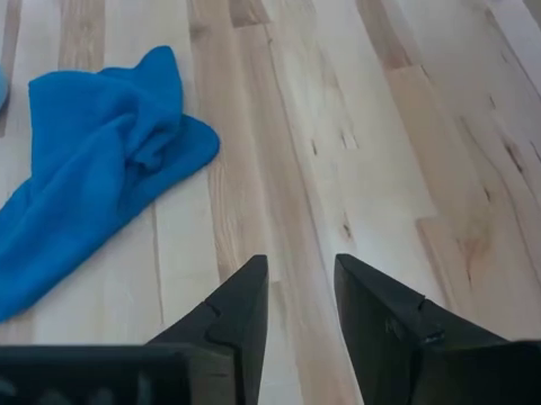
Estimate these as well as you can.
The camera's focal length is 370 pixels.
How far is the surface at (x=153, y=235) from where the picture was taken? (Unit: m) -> 0.287
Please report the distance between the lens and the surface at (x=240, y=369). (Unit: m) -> 0.061
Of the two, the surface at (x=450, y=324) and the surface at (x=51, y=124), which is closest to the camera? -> surface at (x=450, y=324)
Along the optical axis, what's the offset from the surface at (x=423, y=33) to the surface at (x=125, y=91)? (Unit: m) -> -0.067
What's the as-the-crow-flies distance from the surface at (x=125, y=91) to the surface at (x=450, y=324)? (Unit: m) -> 0.305
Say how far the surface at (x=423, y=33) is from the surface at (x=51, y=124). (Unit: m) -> 0.360
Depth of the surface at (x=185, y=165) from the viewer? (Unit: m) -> 0.303
